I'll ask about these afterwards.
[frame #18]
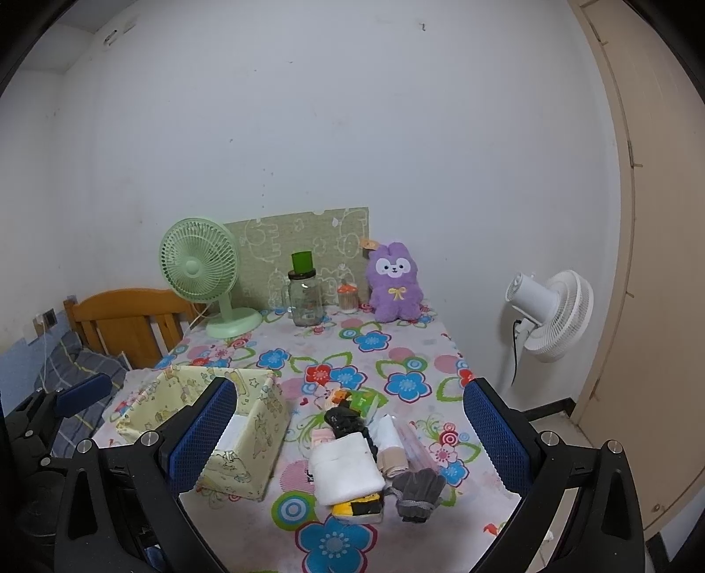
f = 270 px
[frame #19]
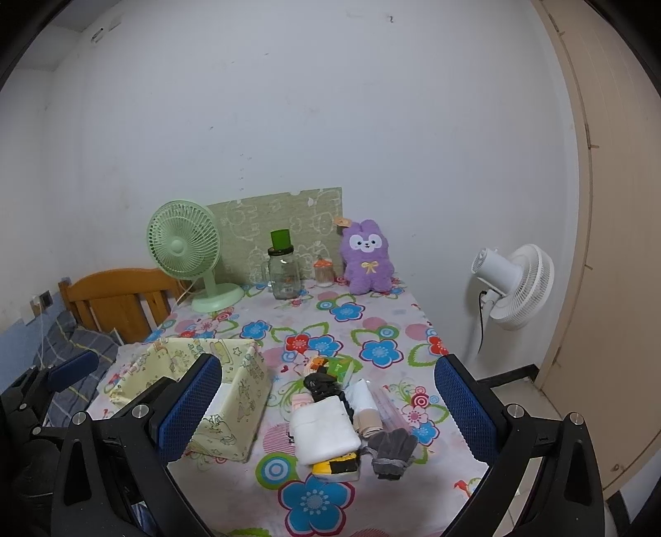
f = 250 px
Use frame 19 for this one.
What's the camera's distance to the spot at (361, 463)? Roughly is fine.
25 cm
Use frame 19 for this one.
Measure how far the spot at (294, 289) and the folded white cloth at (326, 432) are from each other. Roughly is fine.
48 cm
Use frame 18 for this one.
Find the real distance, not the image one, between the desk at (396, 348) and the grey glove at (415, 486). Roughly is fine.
35 cm
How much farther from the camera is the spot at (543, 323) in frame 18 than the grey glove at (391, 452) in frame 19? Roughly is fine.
42 cm
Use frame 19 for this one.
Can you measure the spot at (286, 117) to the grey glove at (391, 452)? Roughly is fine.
82 cm
